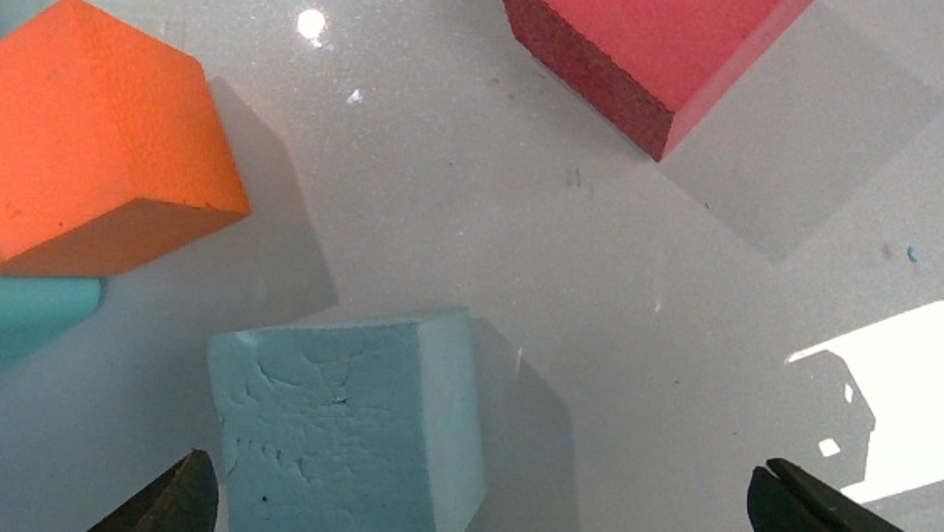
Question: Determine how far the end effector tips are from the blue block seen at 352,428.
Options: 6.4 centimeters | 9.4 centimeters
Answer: 6.4 centimeters

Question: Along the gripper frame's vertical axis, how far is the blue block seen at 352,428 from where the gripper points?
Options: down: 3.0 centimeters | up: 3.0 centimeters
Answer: down: 3.0 centimeters

